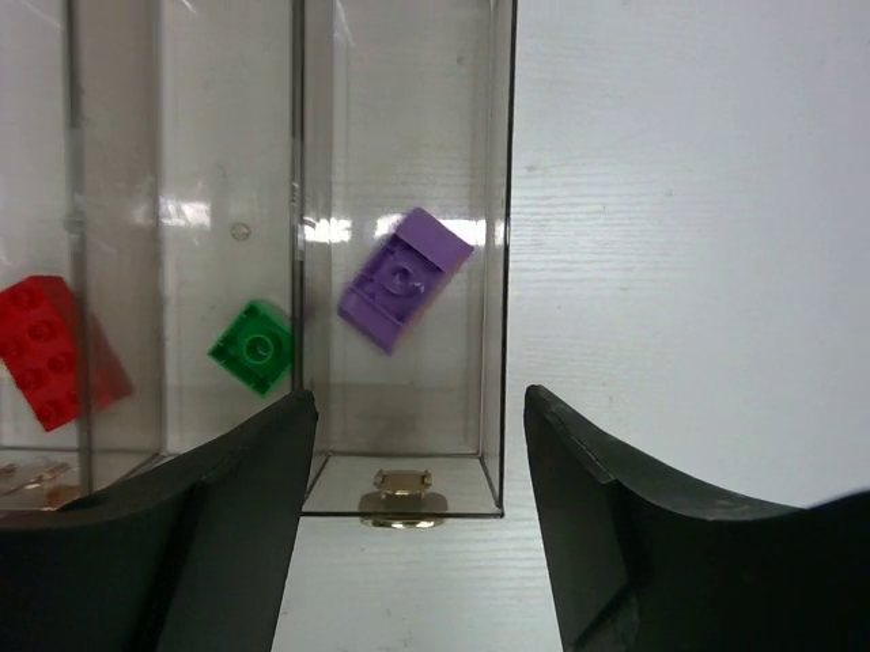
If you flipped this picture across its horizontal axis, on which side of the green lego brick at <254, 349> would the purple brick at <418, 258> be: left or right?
right
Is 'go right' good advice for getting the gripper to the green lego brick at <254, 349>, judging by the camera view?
no
